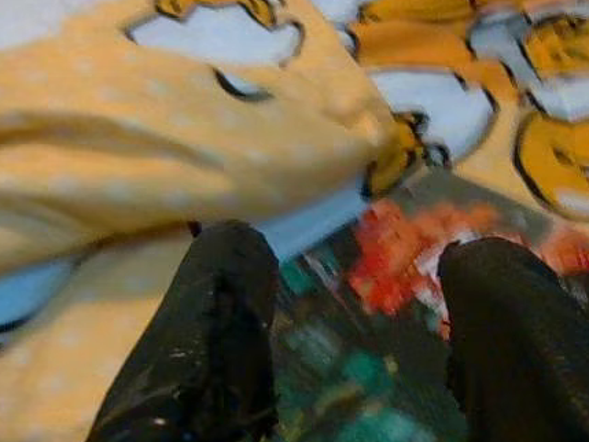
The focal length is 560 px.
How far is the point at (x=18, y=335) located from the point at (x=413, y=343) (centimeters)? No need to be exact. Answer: 20cm.
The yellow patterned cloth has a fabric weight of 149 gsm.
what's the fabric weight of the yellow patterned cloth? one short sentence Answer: The yellow patterned cloth's fabric weight is 149 gsm.
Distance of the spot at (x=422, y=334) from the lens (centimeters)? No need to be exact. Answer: 26cm.
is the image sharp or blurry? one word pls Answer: Blurry
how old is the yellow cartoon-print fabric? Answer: I can't tell the fabric's age from the photo.
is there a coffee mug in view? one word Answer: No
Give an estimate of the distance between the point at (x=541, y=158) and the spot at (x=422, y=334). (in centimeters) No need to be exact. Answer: 17cm.
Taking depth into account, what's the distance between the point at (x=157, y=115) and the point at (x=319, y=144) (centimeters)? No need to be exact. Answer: 9cm.
